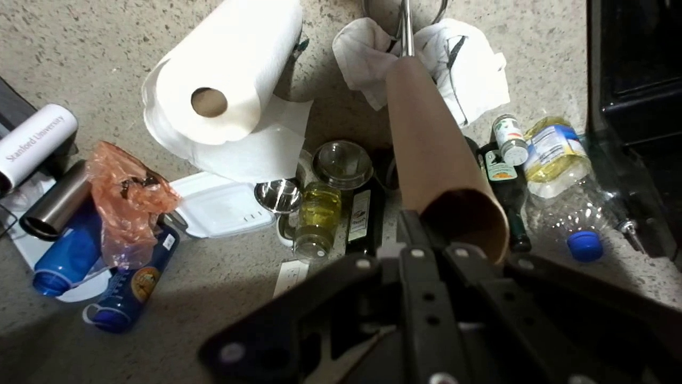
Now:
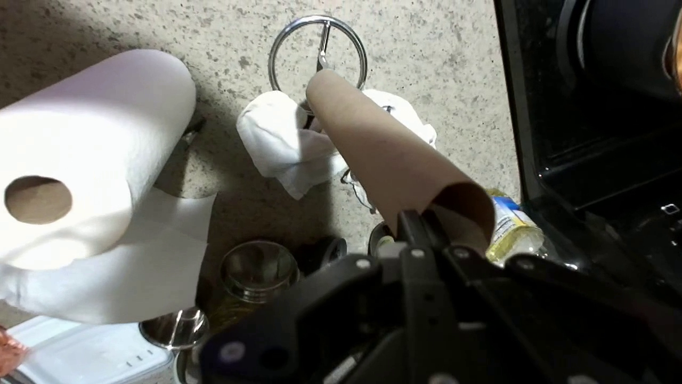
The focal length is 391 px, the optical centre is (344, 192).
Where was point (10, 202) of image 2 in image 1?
[193, 102]
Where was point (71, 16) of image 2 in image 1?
out of view
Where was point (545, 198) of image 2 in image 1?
[606, 131]
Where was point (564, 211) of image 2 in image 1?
[616, 146]
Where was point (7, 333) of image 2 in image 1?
[170, 184]
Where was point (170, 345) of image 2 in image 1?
[275, 210]
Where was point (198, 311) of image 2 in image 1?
[295, 188]
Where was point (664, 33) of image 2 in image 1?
out of view
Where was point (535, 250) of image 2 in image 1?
[582, 178]
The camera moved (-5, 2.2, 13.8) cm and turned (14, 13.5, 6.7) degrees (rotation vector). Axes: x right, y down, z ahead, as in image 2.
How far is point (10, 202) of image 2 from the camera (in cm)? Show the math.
Match in image 1: (193, 102)
Lens distortion: small
Corrected for the turn = (193, 102) rotated by (-14, -13.5, -6.7) degrees = (74, 220)
Parallax in x = 74 - 10 = 64 px
Pixels from centre = 74 - 344 = -270 px
Depth = (focal length * move right - pixels from centre * move ahead) / parallax = (391 * (-5) - (-270) * 13.8) / 64 = (-1955 - (-3726)) / 64 = 1771 / 64 = 27.7 cm
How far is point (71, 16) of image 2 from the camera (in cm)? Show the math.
Match in image 1: out of view, so can't triangulate
Estimated depth ~ 46.3 cm
